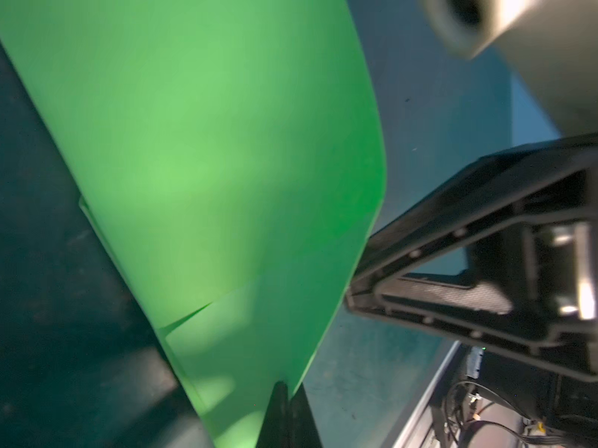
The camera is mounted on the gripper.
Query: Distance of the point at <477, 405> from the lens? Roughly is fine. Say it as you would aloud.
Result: twenty-eight centimetres
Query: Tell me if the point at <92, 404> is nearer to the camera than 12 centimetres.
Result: yes
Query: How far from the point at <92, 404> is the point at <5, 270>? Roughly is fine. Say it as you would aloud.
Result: five centimetres
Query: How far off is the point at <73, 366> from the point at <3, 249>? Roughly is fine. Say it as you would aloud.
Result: four centimetres
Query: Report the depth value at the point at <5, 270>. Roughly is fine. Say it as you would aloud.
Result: six centimetres
